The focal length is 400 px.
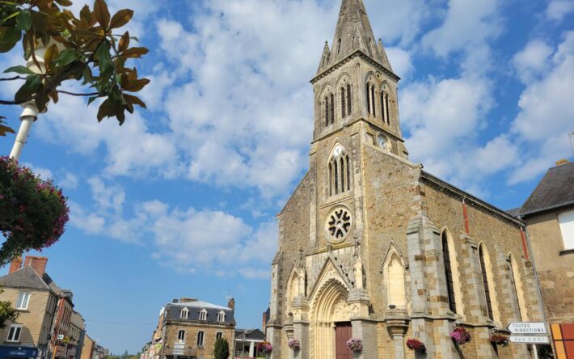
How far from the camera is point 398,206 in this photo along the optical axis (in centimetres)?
2011

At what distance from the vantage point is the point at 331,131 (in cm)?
2578

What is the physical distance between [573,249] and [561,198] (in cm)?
228

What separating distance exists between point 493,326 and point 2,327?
28.0 metres

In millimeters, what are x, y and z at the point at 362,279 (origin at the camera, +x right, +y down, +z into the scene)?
(3765, 4974, 20062)

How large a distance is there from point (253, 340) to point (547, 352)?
134ft

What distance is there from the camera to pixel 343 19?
97.7 feet

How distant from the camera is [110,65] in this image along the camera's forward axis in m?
2.74

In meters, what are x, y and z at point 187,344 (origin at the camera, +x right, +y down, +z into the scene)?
(-11.43, 18.98, 46.47)

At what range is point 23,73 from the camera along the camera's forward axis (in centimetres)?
274

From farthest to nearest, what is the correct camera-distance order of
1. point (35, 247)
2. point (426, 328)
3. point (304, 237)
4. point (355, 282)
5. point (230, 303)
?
point (230, 303) → point (304, 237) → point (355, 282) → point (426, 328) → point (35, 247)

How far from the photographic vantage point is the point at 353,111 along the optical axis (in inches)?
975

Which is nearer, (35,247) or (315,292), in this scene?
(35,247)

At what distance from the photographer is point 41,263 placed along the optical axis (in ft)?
121

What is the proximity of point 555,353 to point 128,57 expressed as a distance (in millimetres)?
12883

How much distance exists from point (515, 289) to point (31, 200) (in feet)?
87.7

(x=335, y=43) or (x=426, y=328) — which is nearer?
(x=426, y=328)

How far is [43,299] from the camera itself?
3375cm

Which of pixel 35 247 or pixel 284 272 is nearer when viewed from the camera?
pixel 35 247

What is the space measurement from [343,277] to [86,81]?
19384 millimetres

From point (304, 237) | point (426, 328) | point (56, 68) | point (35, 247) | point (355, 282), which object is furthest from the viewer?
point (304, 237)

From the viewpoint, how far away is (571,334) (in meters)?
10.6

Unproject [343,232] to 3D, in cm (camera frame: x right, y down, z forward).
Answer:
(315, 297, 2259)
